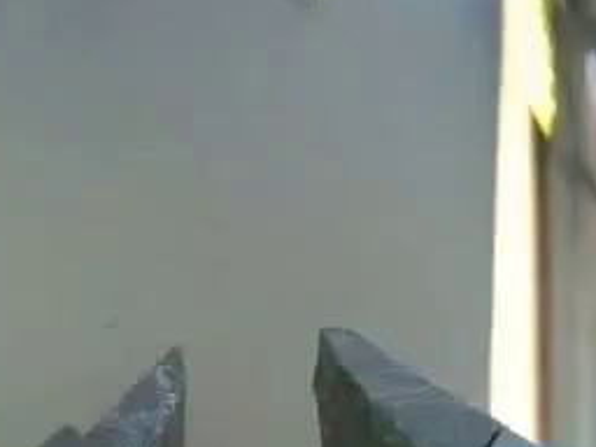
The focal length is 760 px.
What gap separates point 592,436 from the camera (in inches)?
11.33

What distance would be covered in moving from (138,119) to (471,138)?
0.135 metres

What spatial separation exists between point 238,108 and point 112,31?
0.056 metres

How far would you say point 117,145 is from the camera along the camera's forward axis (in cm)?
26.3

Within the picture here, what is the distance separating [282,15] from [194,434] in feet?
0.550

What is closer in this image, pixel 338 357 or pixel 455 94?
pixel 338 357

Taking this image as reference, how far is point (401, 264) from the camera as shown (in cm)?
28.7

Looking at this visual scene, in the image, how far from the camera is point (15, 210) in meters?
0.242

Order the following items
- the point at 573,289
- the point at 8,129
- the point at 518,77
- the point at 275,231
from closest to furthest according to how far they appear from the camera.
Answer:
the point at 8,129 < the point at 275,231 < the point at 573,289 < the point at 518,77

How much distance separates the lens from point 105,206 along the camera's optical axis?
0.833 ft

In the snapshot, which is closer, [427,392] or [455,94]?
[427,392]

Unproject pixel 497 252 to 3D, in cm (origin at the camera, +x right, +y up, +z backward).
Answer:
(7.3, -1.1, -30.3)

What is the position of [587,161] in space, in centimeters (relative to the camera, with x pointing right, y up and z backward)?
(11.5, 2.5, -33.0)

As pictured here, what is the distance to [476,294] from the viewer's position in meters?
0.294

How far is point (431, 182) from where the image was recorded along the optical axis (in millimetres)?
304

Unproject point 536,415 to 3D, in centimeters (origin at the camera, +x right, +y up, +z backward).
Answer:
(8.3, -6.9, -28.6)

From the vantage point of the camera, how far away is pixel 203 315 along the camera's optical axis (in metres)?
0.254

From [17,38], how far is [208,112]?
0.247 feet

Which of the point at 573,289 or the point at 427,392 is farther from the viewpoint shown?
the point at 573,289

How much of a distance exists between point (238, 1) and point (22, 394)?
173mm

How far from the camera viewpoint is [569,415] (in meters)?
0.288

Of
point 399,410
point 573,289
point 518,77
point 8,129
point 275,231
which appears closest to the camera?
point 399,410

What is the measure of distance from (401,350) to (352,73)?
111mm
